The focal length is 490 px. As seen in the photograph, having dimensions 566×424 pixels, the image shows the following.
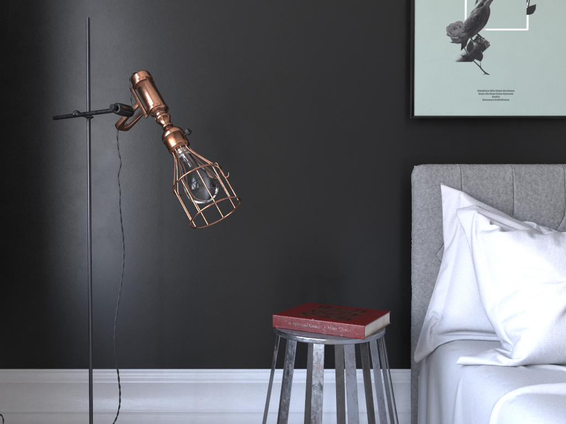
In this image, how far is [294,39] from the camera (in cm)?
233

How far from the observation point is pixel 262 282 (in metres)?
2.35

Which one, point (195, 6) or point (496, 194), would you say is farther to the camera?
point (195, 6)

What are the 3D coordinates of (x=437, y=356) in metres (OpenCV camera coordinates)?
(0.60, 0.53, 1.91)

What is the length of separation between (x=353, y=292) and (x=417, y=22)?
1.30 metres

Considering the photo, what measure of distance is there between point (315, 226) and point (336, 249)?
152 millimetres

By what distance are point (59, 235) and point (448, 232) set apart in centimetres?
180

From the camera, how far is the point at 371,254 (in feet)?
7.70

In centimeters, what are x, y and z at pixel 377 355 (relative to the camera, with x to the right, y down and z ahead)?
(32, 45, 165)

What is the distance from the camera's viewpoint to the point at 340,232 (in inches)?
92.3

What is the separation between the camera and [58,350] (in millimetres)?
2356

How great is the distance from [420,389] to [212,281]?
3.47 feet

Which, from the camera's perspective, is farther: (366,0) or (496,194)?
(366,0)

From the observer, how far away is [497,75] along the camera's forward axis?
228cm

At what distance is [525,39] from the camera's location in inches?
89.7

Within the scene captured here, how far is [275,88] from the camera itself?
7.65ft

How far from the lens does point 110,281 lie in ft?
7.71

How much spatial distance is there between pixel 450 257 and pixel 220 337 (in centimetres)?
112

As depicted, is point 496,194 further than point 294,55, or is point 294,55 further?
point 294,55

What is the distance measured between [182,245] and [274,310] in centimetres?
54

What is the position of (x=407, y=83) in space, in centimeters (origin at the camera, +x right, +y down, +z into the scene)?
(59, -66, 233)
